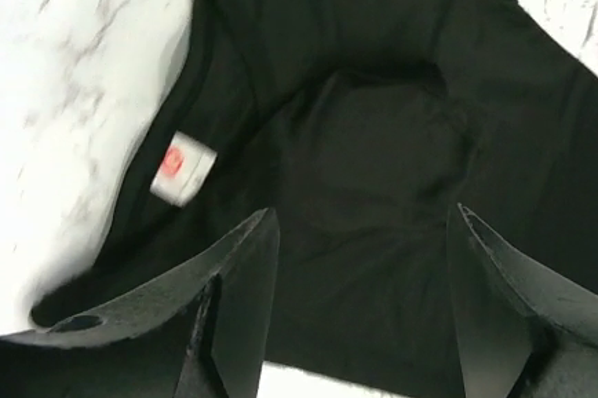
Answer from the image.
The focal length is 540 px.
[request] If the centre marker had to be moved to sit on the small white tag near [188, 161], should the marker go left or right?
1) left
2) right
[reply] 1
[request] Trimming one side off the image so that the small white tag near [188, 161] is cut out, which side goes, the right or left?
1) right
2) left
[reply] 2
